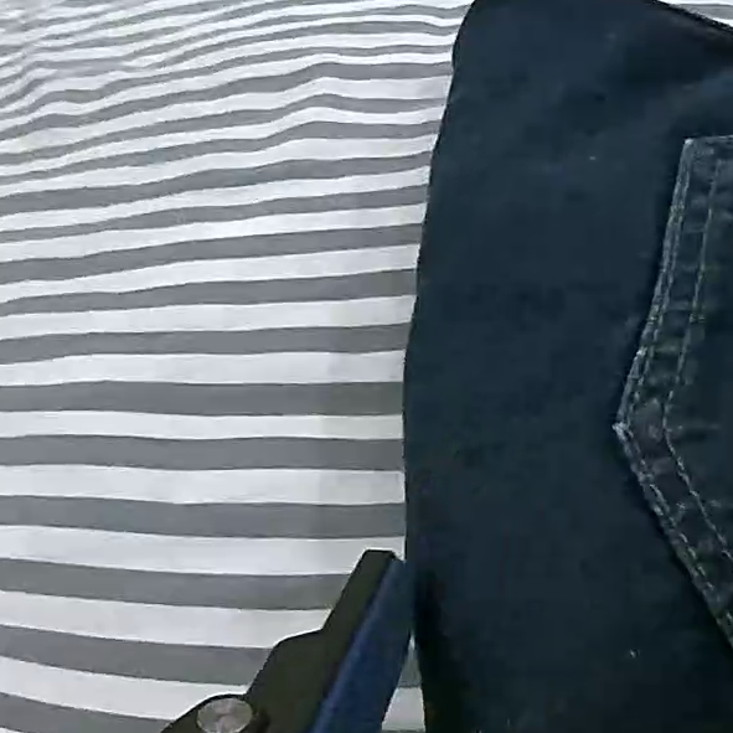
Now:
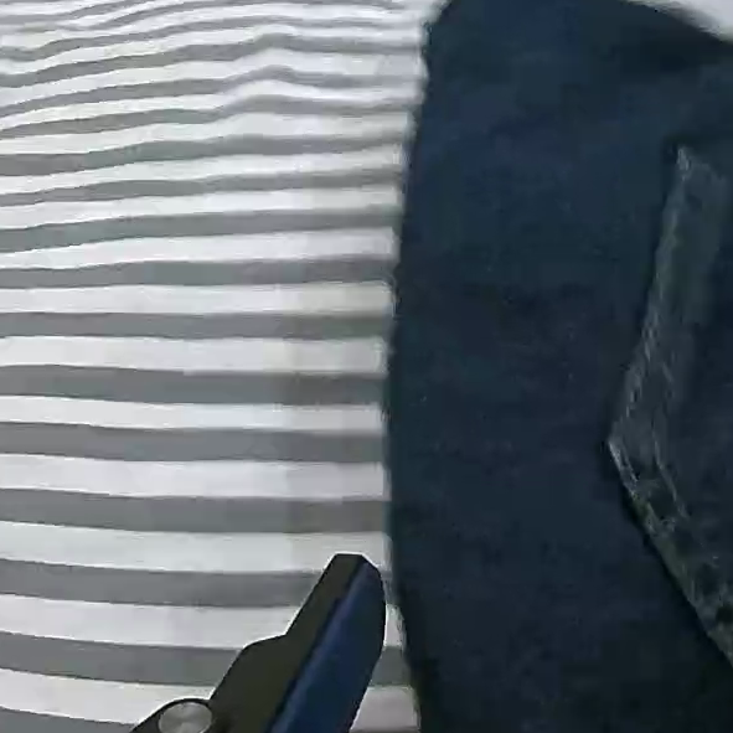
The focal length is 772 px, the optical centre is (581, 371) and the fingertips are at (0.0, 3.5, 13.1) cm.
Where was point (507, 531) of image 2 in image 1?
[522, 524]
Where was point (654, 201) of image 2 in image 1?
[661, 190]
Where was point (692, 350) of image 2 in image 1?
[701, 335]
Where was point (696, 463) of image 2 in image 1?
[706, 448]
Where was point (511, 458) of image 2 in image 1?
[526, 452]
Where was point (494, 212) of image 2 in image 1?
[509, 213]
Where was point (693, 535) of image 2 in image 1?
[704, 521]
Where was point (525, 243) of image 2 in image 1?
[538, 241]
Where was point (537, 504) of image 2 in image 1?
[550, 496]
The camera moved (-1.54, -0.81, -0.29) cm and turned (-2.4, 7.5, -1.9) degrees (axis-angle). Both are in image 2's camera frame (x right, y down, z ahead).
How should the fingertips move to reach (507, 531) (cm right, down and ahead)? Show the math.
Same point in image 1: (522, 524)
Lens distortion: small
Corrected for the turn = (522, 524) rotated by (2.4, -7.5, 1.9) degrees = (415, 489)
Parallax in x = 415 - 507 = -92 px
Pixels from centre = 415 - 581 = -166 px
Depth = (focal length * move right - pixels from centre * move ahead) / parallax = (772 * (-1.54) - (-166) * (-0.29)) / (-92) = (-1188.88 - 48.14) / (-92) = -1237.02 / (-92) = 13.4 cm
Right of the camera = (x - centre x) * depth / focal length = (507 - 581) * 13.4 / 772 = -1.3 cm
Down from the camera = (y - centre y) * depth / focal length = (531 - 371) * 13.4 / 772 = 2.8 cm
Offset = (right, down, depth) - fingertips = (-1.3, 2.8, 13.4) - (0.0, 3.5, 13.1) = (-1.3, -0.7, 0.3) cm
Between the fingers? maybe
